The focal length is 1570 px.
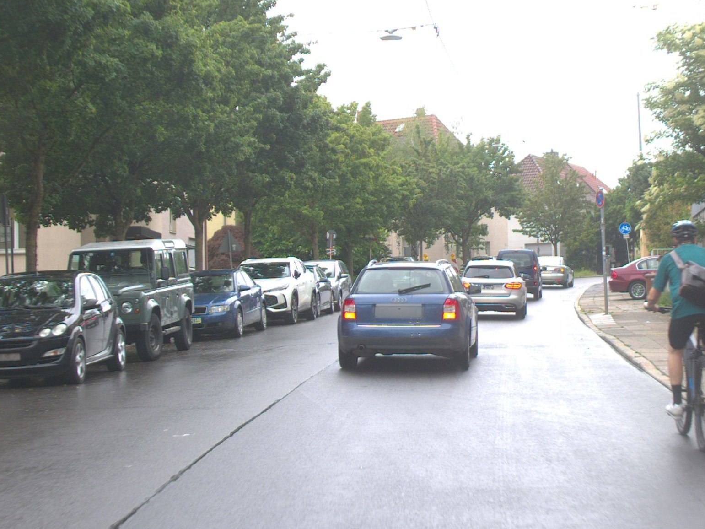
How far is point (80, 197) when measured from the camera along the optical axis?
32.6 m

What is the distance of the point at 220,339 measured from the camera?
31962mm

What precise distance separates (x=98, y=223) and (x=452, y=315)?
19138mm

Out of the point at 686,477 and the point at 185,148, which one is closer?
the point at 686,477

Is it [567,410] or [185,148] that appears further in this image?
[185,148]

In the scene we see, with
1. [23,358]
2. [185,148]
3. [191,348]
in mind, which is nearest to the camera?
[23,358]

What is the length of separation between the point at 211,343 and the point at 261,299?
3.44 metres

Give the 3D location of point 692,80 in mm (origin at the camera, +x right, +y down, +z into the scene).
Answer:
(5954, -3190, 27471)

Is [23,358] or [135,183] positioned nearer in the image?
[23,358]

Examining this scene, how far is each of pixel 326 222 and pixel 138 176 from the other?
1175 inches

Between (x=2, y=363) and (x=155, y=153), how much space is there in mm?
14089

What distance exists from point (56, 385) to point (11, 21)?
16.7 ft

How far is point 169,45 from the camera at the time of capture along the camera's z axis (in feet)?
86.6

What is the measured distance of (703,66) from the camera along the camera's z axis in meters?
28.3

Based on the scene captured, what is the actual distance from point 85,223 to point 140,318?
12.5 m

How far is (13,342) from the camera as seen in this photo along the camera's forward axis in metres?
19.8

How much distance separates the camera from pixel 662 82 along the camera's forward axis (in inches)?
1107

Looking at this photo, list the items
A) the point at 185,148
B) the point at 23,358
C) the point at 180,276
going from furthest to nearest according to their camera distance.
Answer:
the point at 185,148 → the point at 180,276 → the point at 23,358

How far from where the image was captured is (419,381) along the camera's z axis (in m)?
19.2

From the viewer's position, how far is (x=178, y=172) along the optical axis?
36.5 meters

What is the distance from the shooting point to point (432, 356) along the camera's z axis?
20.1m

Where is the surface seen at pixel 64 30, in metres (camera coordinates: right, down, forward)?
(-3.98, -3.20, 21.58)

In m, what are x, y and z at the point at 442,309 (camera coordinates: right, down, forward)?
(1.11, 0.55, 19.45)
